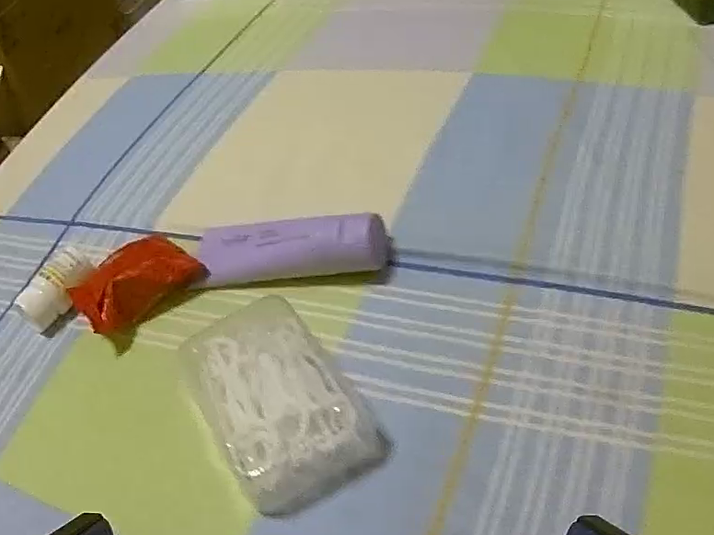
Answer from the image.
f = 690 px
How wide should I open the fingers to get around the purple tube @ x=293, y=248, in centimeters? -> About 3.0 centimeters
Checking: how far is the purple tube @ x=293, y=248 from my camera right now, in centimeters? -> About 33.5 centimeters
